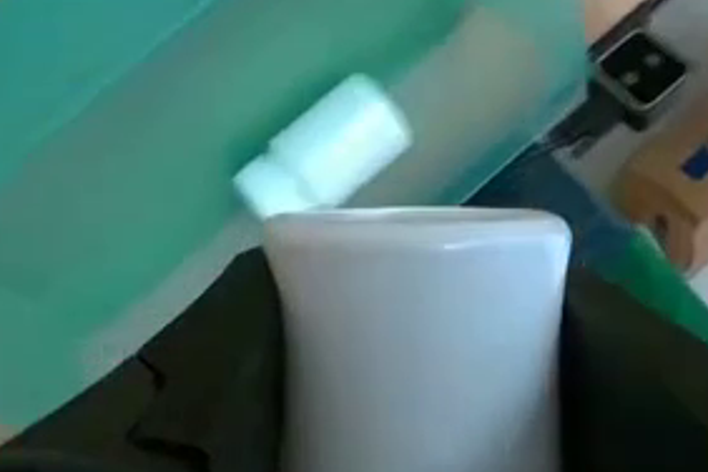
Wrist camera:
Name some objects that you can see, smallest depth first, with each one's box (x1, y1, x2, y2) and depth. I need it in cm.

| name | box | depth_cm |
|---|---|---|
| small white bottle | [233, 75, 412, 218] | 33.7 |
| black electronic device | [595, 28, 688, 131] | 47.5 |

